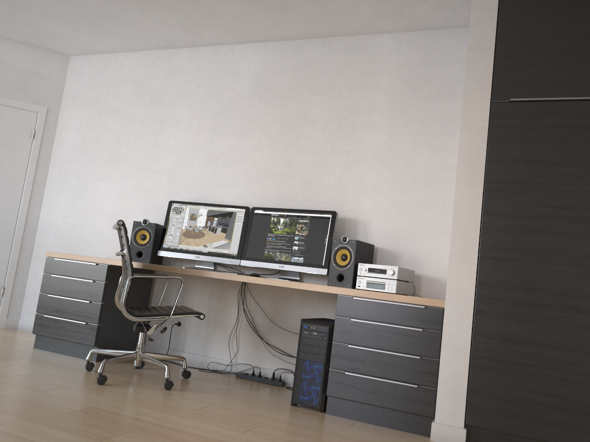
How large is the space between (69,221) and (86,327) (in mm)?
1396

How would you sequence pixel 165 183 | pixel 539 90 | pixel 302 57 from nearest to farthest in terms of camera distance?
pixel 539 90 < pixel 302 57 < pixel 165 183

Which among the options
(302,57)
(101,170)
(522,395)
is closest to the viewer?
(522,395)

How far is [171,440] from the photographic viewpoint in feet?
7.23

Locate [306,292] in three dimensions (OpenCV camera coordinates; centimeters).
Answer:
(8, 53, 377)

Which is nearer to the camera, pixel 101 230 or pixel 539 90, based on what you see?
pixel 539 90

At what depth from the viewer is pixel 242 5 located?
3.74m

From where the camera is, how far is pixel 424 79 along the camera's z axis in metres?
3.71

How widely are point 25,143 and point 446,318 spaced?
13.8 feet

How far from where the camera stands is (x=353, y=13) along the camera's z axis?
3662 mm

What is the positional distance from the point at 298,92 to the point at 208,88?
0.85 meters

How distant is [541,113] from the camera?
2.81 metres

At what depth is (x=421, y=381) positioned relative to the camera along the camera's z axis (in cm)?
281

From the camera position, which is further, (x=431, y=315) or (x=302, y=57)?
(x=302, y=57)

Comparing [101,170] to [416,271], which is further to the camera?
[101,170]

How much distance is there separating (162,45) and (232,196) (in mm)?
1603

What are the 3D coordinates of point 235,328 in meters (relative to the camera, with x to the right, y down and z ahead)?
(-0.45, 0.83, 3.93)

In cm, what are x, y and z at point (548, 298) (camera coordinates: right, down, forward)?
(131, 40, 265)

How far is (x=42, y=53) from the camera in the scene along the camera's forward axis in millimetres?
4997

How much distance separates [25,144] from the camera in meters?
4.88

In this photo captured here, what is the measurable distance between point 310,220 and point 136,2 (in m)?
2.13

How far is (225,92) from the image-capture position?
433 cm

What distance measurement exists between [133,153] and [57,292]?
1.40 meters
